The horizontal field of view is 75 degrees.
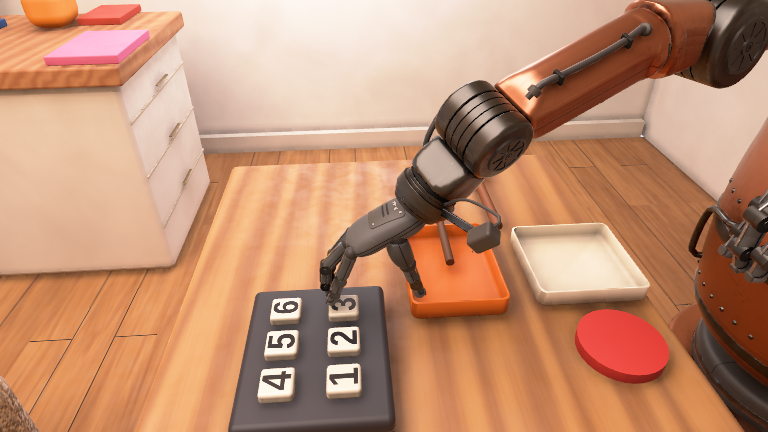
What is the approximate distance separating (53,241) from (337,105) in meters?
1.388

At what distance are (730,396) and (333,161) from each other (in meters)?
1.996

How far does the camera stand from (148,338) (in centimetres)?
157.7

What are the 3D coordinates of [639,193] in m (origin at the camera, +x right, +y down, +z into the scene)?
(1.146, -0.101, 2.258)

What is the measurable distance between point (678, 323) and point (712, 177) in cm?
160.4

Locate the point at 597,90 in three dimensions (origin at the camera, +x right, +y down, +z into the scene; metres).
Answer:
(0.202, -0.119, 0.476)

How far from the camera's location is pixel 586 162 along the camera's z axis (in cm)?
250.2

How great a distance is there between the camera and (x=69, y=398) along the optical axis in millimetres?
1399

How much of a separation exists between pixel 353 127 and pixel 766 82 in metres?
1.770

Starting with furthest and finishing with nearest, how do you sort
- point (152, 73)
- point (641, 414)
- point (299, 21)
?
point (299, 21), point (152, 73), point (641, 414)

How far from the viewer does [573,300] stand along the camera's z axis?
2.045ft

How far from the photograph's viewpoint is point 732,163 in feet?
6.894

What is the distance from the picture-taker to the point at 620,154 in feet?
8.428

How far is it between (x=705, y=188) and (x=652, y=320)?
6.640 feet

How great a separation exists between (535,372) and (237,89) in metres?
2.276

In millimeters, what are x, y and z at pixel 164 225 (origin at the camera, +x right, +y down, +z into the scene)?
(-769, 33, 1764)

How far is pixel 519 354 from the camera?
0.567 meters

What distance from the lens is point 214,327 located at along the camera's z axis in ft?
1.983

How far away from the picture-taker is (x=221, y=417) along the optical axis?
0.504 m

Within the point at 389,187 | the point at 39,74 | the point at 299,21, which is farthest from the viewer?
the point at 299,21

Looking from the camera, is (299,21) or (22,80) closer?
(22,80)

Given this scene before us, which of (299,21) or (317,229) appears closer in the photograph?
(317,229)

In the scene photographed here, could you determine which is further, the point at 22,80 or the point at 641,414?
the point at 22,80
